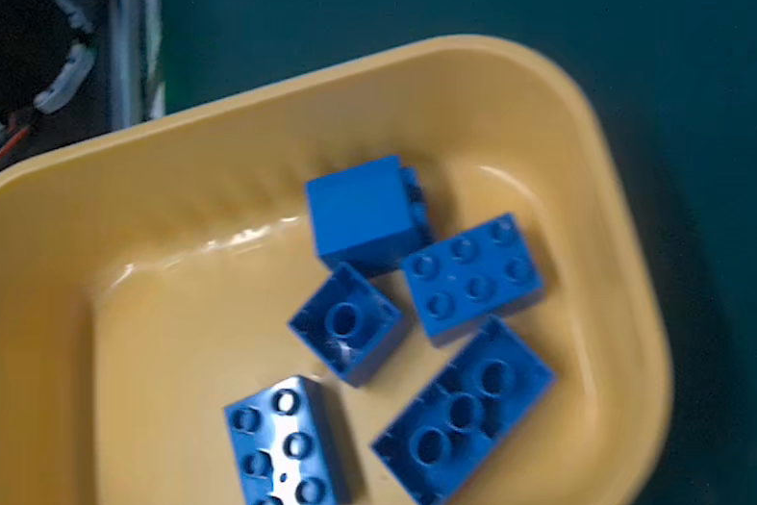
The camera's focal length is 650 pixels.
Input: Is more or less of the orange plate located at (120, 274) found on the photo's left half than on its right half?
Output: more
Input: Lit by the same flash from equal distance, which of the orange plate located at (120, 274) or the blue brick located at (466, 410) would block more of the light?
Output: the orange plate
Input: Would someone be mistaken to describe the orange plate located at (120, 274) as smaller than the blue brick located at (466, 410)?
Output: yes
